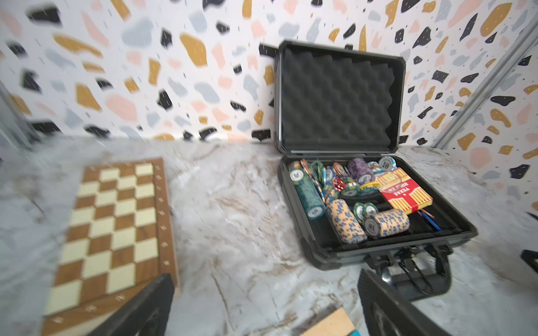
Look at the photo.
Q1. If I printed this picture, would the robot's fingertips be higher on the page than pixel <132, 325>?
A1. yes

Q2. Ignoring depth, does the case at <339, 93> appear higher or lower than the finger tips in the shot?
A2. higher

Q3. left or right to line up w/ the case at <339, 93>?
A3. right

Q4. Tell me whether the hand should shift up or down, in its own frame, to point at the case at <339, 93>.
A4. up

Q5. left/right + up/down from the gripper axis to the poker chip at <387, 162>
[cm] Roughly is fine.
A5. right: 28 cm / down: 8 cm

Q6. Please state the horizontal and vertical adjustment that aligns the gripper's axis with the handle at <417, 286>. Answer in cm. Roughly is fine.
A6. right: 22 cm / down: 17 cm

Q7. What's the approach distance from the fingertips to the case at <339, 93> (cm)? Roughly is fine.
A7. ~41 cm

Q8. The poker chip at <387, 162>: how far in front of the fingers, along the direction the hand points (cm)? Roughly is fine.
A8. ~34 cm

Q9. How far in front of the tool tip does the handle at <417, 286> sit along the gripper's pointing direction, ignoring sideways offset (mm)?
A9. ~113 mm

